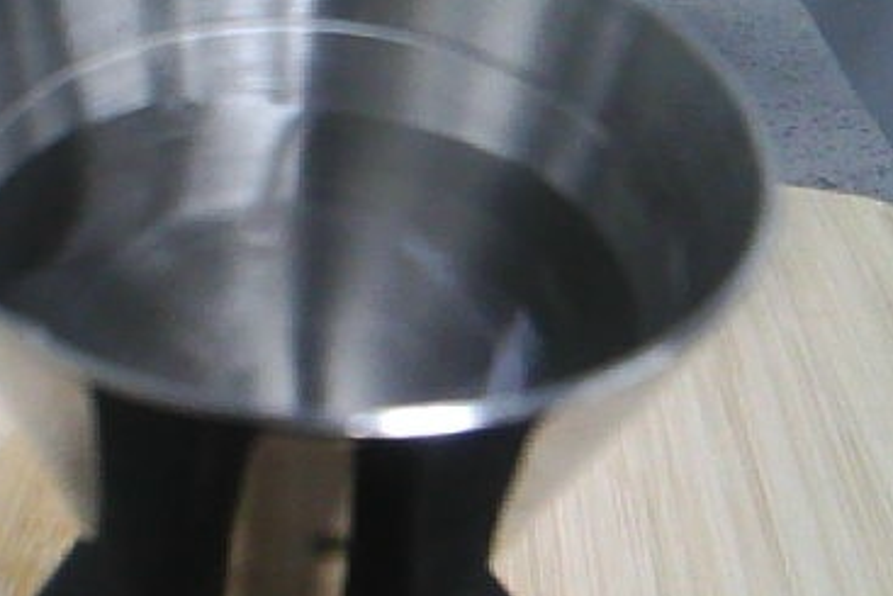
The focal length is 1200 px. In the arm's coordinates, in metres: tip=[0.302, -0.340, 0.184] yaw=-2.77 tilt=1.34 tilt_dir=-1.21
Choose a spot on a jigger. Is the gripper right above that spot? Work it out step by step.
Jigger: at (324, 239)
Going straight down, the gripper lands at: (269, 557)
Offset right in the picture ≈ 0.001 m
Offset up in the picture ≈ -0.007 m (measured parallel to the ground, though from here the point appears above the landing spot)
Picture right, in the arm's axes = (cos(yaw), sin(yaw)) = (cos(-2.77), sin(-2.77)) = (-0.932, -0.363)
Picture up, in the arm's axes = (-sin(yaw), cos(yaw)) = (0.363, -0.932)
Move = offset right × picture right + offset up × picture up = 0.001 × (-0.932, -0.363) + (-0.007) × (0.363, -0.932) = (-0.003, 0.006) m
New position = tip + move = (0.302, -0.340) + (-0.003, 0.006) = (0.299, -0.334) m
Length of the move = √((-0.003)² + 0.006²) = 0.007 m
Lined up (within 0.02 m)? 0.007 < 0.02, so yes
